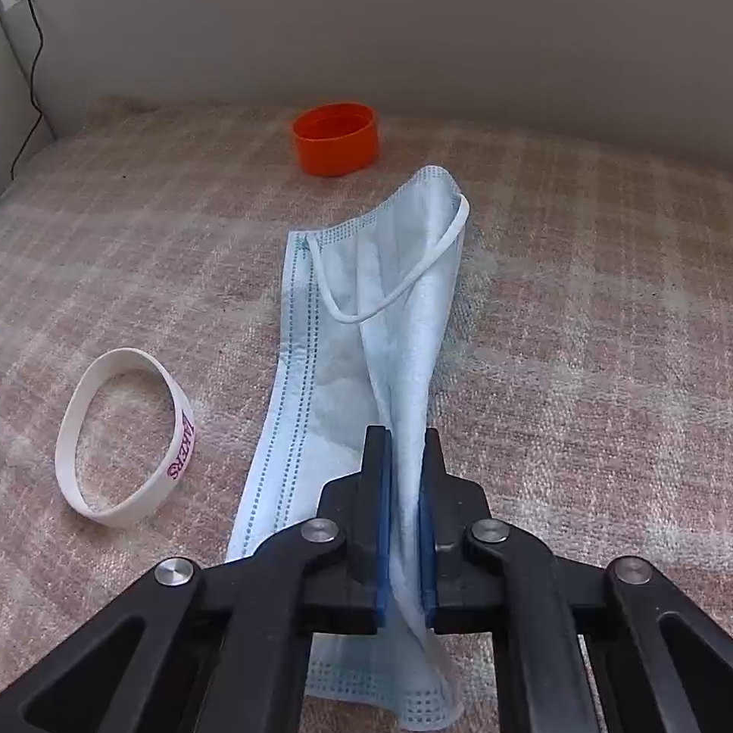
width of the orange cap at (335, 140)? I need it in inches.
1.9
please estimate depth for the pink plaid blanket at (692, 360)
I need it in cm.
14.9
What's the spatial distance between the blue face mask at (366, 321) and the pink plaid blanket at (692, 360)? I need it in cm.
12.3
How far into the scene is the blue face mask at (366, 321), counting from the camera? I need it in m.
0.151
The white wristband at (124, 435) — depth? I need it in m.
0.154
